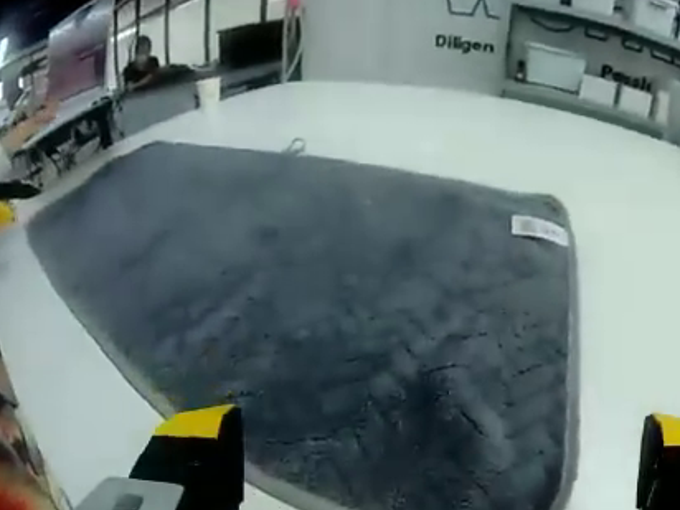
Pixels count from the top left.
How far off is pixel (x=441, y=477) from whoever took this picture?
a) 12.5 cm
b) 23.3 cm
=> a
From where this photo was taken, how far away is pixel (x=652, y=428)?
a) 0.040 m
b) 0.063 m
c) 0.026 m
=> b
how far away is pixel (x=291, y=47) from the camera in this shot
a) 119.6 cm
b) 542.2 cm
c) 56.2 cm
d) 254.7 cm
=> d
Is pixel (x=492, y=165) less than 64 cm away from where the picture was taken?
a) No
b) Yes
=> b
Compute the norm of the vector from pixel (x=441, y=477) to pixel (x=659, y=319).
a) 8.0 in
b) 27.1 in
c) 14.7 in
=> a
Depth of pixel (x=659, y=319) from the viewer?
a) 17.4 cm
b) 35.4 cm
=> a
